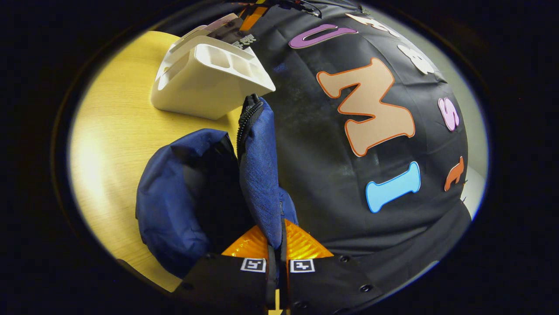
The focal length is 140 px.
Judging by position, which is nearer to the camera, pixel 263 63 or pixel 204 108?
pixel 204 108

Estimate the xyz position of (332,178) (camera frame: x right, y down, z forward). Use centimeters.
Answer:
(19.5, 7.1, 48.6)

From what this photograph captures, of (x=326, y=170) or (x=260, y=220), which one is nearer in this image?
(x=260, y=220)

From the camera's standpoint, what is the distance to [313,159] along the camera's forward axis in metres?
0.494

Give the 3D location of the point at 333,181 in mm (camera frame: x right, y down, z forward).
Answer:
(202, 85, 487)

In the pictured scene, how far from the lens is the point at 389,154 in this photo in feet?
1.289

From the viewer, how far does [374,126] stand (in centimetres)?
38.4

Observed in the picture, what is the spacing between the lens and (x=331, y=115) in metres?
0.436

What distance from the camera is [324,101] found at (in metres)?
0.432

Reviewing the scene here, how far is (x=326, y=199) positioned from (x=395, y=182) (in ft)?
1.008

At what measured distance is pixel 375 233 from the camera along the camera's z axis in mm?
468

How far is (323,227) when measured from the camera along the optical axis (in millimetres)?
543

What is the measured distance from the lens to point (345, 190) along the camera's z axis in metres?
0.480

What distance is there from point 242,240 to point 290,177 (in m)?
0.457

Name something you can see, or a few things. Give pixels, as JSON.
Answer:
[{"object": "blue fabric schoolbag", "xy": [257, 166]}]

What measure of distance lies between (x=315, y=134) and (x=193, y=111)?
391 mm

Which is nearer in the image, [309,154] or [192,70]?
[192,70]

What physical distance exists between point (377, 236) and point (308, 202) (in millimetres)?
442
